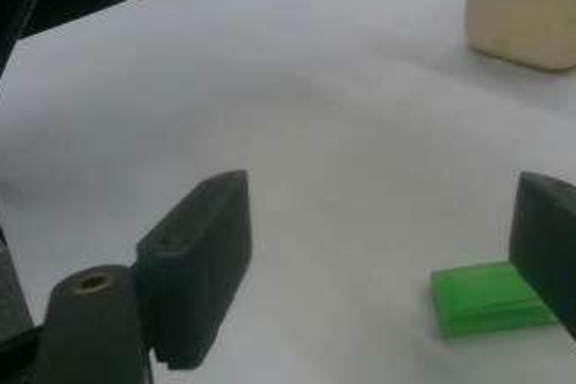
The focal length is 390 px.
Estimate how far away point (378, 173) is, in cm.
21.3
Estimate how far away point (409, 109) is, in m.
0.25
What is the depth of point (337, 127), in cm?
24.4
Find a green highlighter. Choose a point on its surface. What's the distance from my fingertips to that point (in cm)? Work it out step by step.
Where the fingertips would meet: at (375, 190), depth ~ 11.2 cm
Green highlighter: at (486, 300), depth ~ 14.2 cm
Forward = object depth - fingertip depth = 14.2 - 11.2 = 3.0 cm
Right of the fingertips ~ 4.3 cm
Down from the fingertips ~ 4.2 cm
Straight-line distance = sqrt(forward**2 + right**2 + down**2) = sqrt(3.0**2 + 4.3**2 + 4.2**2) = 6.7 cm
